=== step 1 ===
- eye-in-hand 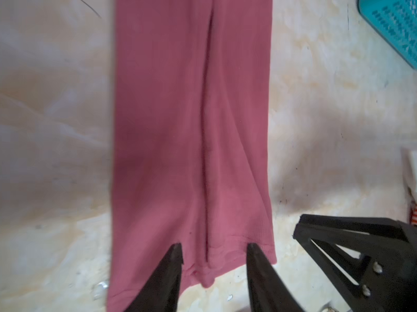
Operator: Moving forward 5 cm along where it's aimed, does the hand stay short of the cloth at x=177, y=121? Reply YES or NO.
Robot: YES
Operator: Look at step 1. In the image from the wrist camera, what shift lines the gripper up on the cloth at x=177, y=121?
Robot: left by 3.2 cm / up by 3.9 cm
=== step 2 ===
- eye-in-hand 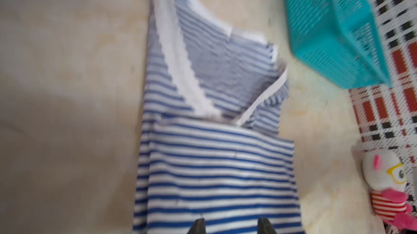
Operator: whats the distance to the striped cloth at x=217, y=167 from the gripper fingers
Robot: 7.9 cm
